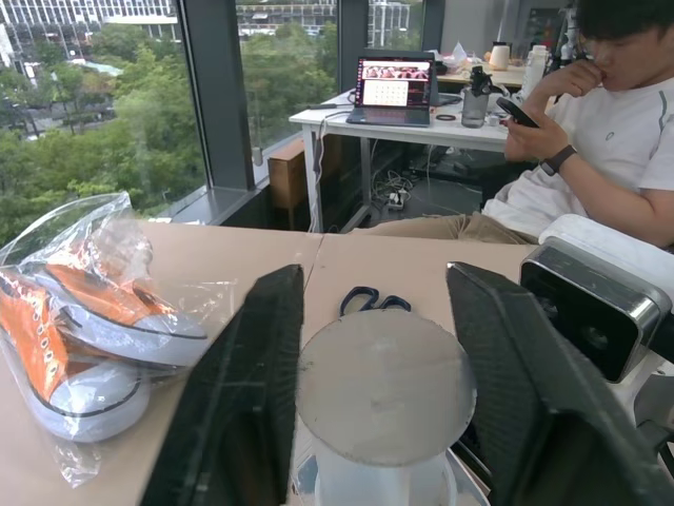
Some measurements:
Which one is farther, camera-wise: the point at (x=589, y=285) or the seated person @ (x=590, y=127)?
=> seated person @ (x=590, y=127)
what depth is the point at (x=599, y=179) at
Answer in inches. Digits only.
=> 34.5
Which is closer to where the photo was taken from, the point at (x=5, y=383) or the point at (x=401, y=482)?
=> point at (x=401, y=482)
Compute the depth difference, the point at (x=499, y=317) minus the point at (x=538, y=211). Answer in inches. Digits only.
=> -35.0
